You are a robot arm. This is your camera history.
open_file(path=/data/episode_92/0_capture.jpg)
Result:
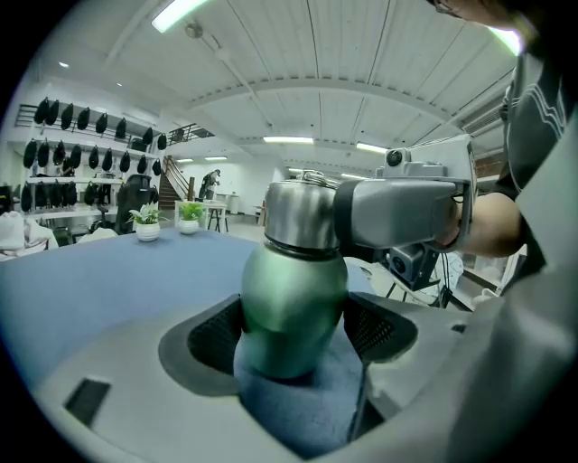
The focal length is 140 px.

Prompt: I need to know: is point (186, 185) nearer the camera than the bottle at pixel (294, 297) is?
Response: nope

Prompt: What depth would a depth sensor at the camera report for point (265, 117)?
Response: 8.5 feet

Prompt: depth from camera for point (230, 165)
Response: 16.0 feet

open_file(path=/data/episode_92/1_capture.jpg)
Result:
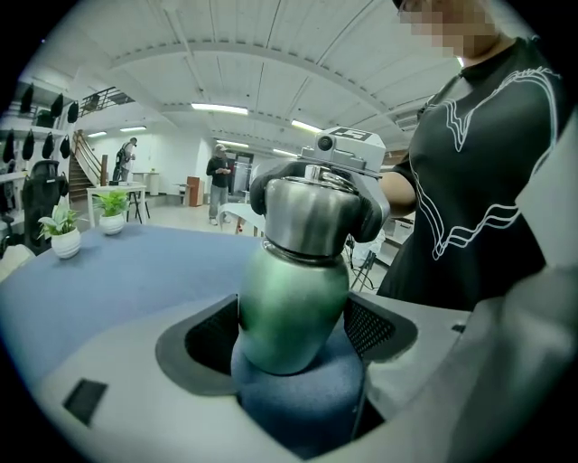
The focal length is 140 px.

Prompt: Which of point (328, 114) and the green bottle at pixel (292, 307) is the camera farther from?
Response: point (328, 114)

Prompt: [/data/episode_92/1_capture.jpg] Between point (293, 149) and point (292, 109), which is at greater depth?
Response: point (293, 149)

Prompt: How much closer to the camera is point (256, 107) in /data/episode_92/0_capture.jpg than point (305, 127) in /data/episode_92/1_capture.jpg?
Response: 1.4 feet

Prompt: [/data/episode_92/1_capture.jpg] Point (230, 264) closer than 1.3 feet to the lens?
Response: yep

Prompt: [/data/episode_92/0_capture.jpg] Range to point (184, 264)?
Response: 0.7 feet

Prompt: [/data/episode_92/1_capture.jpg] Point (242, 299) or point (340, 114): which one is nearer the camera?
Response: point (242, 299)

